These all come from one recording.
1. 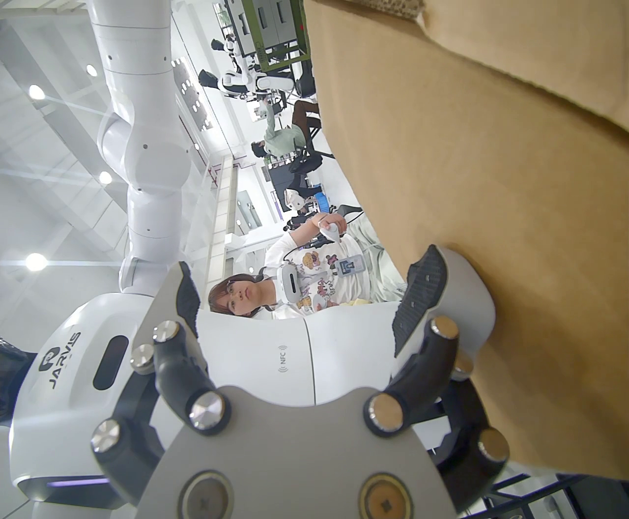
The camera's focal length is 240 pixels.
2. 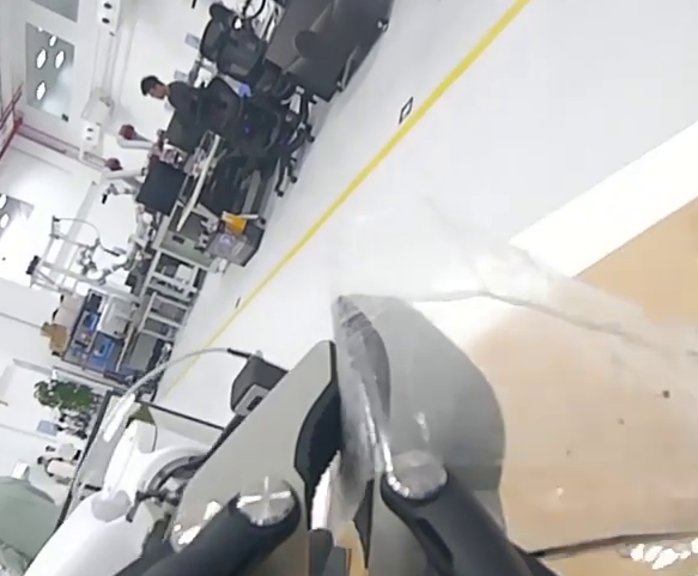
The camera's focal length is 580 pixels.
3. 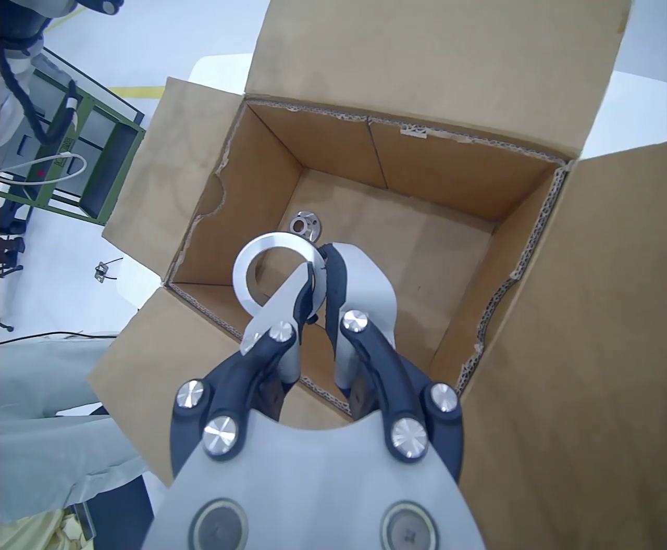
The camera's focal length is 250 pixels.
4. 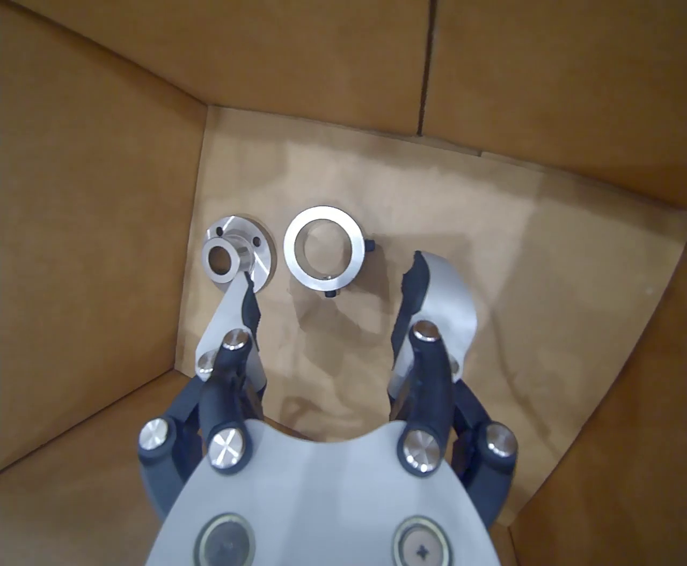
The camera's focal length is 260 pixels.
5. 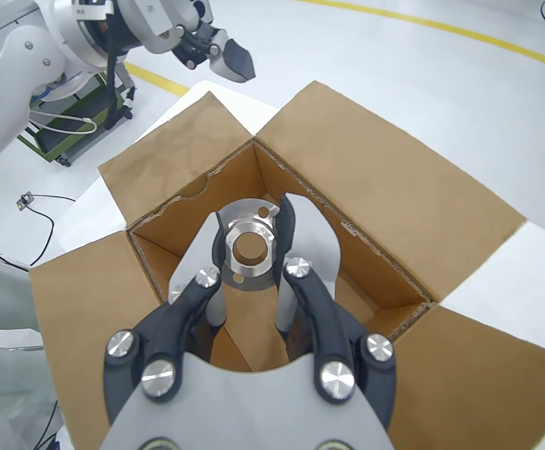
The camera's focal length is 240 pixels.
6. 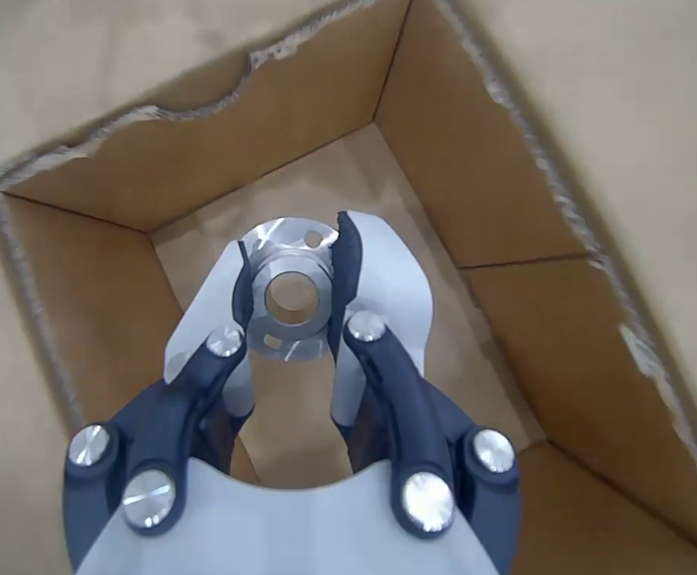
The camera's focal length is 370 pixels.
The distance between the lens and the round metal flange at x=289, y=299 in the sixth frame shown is 12.6 centimeters.
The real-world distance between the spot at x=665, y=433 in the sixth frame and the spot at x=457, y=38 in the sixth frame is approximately 19.4 centimeters.
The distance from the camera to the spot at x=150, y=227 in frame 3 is 29.4 centimeters.
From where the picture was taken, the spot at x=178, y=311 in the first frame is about 9.2 centimeters away.
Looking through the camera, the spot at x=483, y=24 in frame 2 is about 250.8 centimeters away.
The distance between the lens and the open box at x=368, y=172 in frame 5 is 28.2 centimeters.
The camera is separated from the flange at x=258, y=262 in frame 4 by 17.3 centimeters.
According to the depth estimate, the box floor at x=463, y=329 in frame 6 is 30.6 centimeters from the camera.
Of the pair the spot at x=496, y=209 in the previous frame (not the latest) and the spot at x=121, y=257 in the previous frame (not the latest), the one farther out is the spot at x=121, y=257 in the previous frame (not the latest).
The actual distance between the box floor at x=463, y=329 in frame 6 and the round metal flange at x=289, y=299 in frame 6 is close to 21.3 centimeters.
